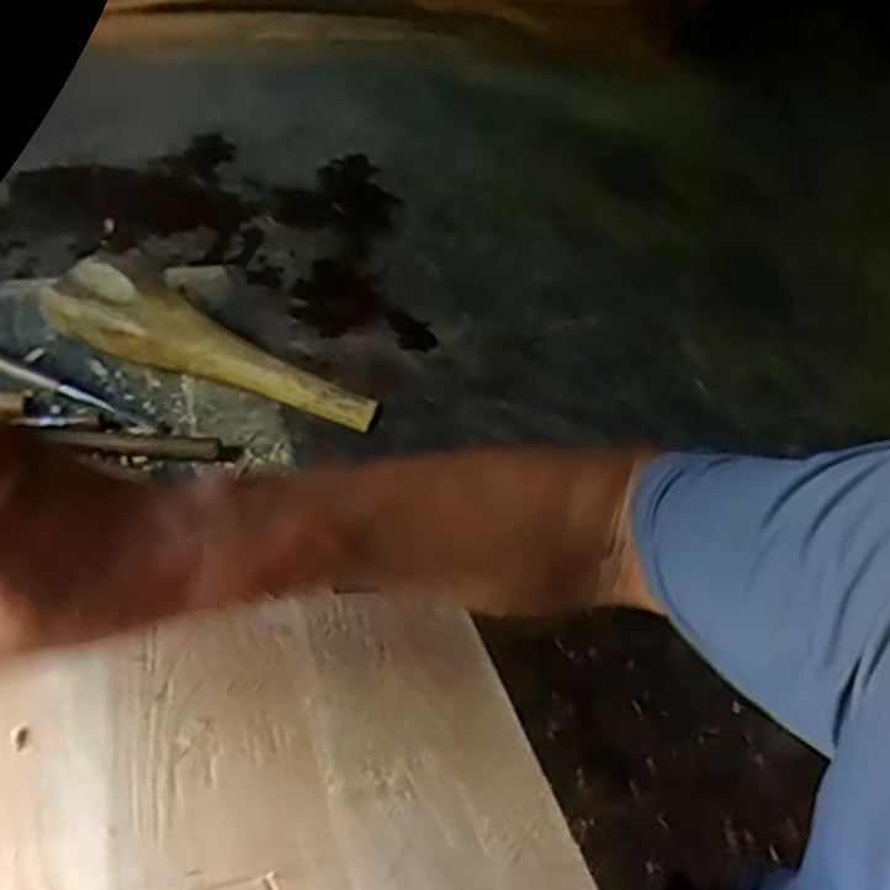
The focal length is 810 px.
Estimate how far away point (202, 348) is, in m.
0.613
